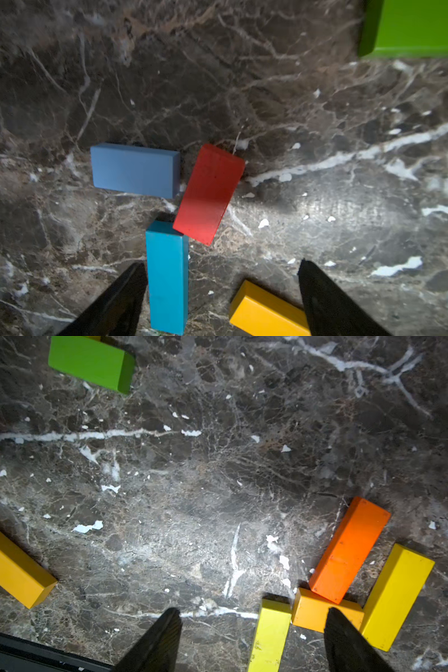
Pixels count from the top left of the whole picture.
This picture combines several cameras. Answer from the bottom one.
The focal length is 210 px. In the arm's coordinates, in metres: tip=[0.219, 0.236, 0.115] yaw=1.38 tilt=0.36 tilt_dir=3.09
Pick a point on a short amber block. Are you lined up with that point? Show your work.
Short amber block: at (313, 612)
Going straight down, the gripper lands at: (257, 539)
Gap right in the picture ≈ 0.052 m
Gap up in the picture ≈ -0.059 m
Picture right, in the arm's axes = (cos(yaw), sin(yaw)) = (cos(1.38), sin(1.38)) = (0.190, 0.982)
Picture up, in the arm's axes = (-sin(yaw), cos(yaw)) = (-0.982, 0.190)
Move = gap right * picture right + gap up * picture up = 0.052 * (0.190, 0.982) + (-0.059) * (-0.982, 0.190) = (0.068, 0.040) m
New position = tip + move = (0.219, 0.236) + (0.068, 0.040) = (0.287, 0.276) m
Length of the move = sqrt(0.068^2 + 0.040^2) = 0.079 m
Lined up (within 0.02 m)? 0.079 >= 0.02, so no
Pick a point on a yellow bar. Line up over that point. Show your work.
Yellow bar: at (398, 596)
Going straight down, the gripper lands at: (257, 539)
Gap right in the picture ≈ 0.126 m
Gap up in the picture ≈ -0.043 m
Picture right, in the arm's axes = (cos(yaw), sin(yaw)) = (cos(1.38), sin(1.38)) = (0.190, 0.982)
Picture up, in the arm's axes = (-sin(yaw), cos(yaw)) = (-0.982, 0.190)
Move = gap right * picture right + gap up * picture up = 0.126 * (0.190, 0.982) + (-0.043) * (-0.982, 0.190) = (0.066, 0.116) m
New position = tip + move = (0.219, 0.236) + (0.066, 0.116) = (0.285, 0.352) m
Length of the move = sqrt(0.066^2 + 0.116^2) = 0.133 m
Lined up before moving (within 0.02 m)? 0.133 >= 0.02, so no
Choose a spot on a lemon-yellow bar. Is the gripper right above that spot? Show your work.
Lemon-yellow bar: at (270, 635)
Going straight down, the gripper lands at: (257, 539)
Gap right in the picture ≈ 0.013 m
Gap up in the picture ≈ -0.083 m
Picture right, in the arm's axes = (cos(yaw), sin(yaw)) = (cos(1.38), sin(1.38)) = (0.190, 0.982)
Picture up, in the arm's axes = (-sin(yaw), cos(yaw)) = (-0.982, 0.190)
Move = gap right * picture right + gap up * picture up = 0.013 * (0.190, 0.982) + (-0.083) * (-0.982, 0.190) = (0.084, -0.003) m
New position = tip + move = (0.219, 0.236) + (0.084, -0.003) = (0.303, 0.233) m
Length of the move = sqrt(0.084^2 + (-0.003)^2) = 0.084 m
Lined up (within 0.02 m)? 0.084 >= 0.02, so no
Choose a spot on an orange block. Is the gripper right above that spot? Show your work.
Orange block: at (348, 548)
Going straight down, the gripper lands at: (257, 539)
Gap right in the picture ≈ 0.080 m
Gap up in the picture ≈ -0.002 m
Picture right, in the arm's axes = (cos(yaw), sin(yaw)) = (cos(1.38), sin(1.38)) = (0.190, 0.982)
Picture up, in the arm's axes = (-sin(yaw), cos(yaw)) = (-0.982, 0.190)
Move = gap right * picture right + gap up * picture up = 0.080 * (0.190, 0.982) + (-0.002) * (-0.982, 0.190) = (0.017, 0.078) m
New position = tip + move = (0.219, 0.236) + (0.017, 0.078) = (0.236, 0.314) m
Length of the move = sqrt(0.017^2 + 0.078^2) = 0.080 m
Lined up (within 0.02 m)? 0.080 >= 0.02, so no
